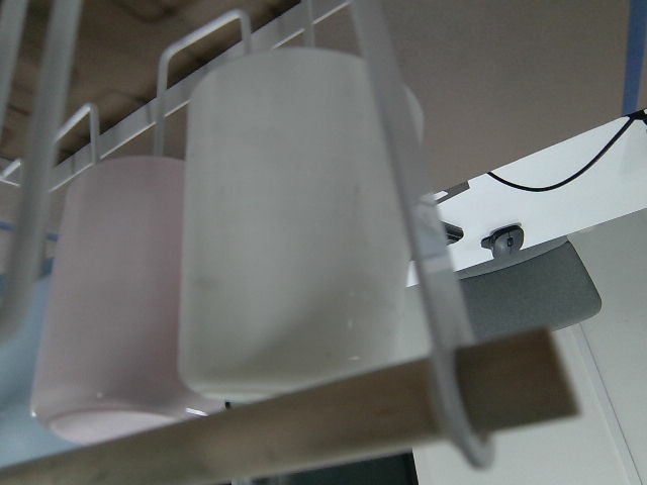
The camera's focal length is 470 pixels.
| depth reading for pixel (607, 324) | 1.98 m |
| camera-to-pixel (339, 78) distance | 0.12 m |
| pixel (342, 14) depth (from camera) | 0.21 m |
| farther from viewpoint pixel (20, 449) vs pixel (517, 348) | Pixel (20, 449) |
